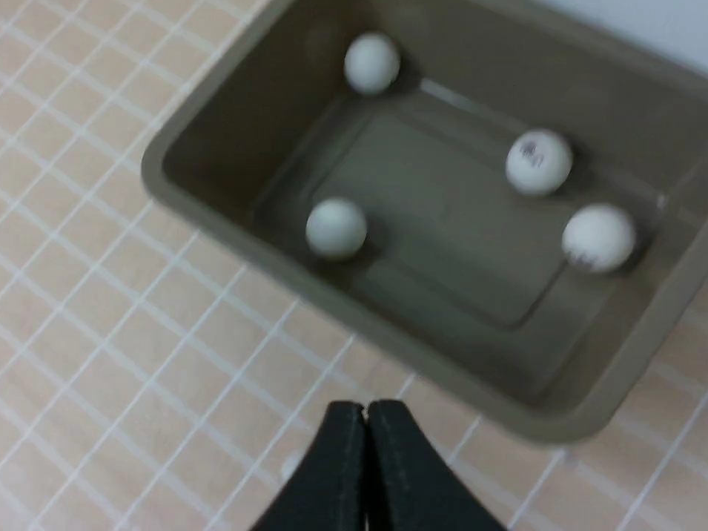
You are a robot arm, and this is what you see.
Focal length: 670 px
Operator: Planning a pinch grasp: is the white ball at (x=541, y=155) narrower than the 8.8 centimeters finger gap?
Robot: yes
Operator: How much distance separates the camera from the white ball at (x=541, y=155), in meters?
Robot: Roughly 0.417 meters.
